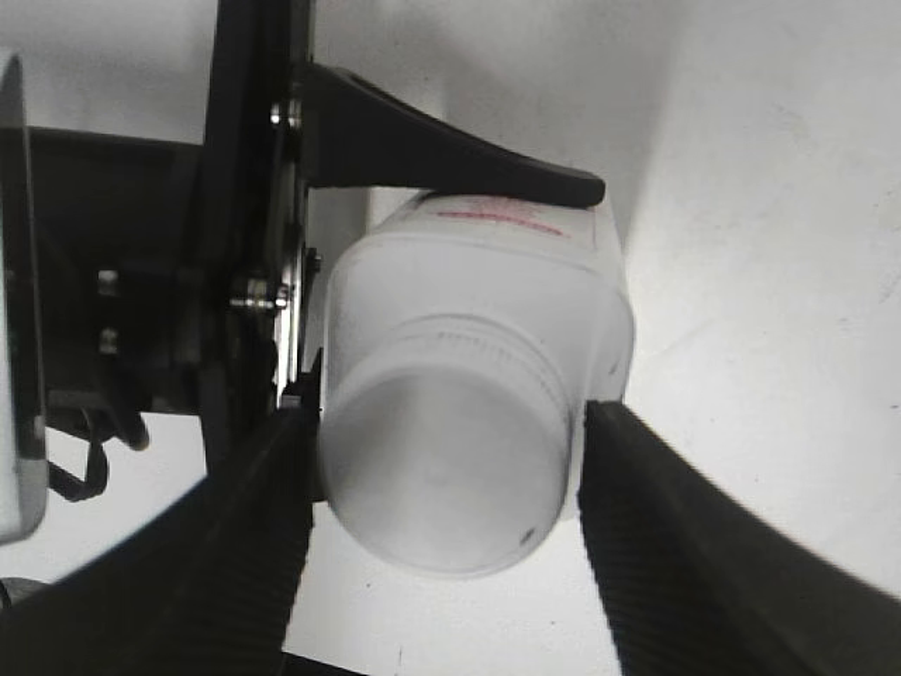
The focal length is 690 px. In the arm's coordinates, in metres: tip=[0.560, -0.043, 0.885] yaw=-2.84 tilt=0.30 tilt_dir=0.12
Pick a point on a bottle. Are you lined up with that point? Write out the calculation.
Bottle: at (480, 313)
Where the gripper would land: (446, 457)
Gap right in the picture ≈ 0.003 m
Gap up in the picture ≈ 0.024 m
Picture right, in the arm's axes = (cos(yaw), sin(yaw)) = (cos(-2.84), sin(-2.84)) = (-0.955, -0.297)
Picture up, in the arm's axes = (-sin(yaw), cos(yaw)) = (0.297, -0.955)
Move = gap right × picture right + gap up × picture up = 0.003 × (-0.955, -0.297) + 0.024 × (0.297, -0.955) = (0.004, -0.024) m
New position = tip + move = (0.560, -0.043) + (0.004, -0.024) = (0.564, -0.067) m
Distance to move = √(0.004² + (-0.024)²) = 0.024 m
Lined up (within 0.02 m)? 0.024 ≥ 0.02, so no
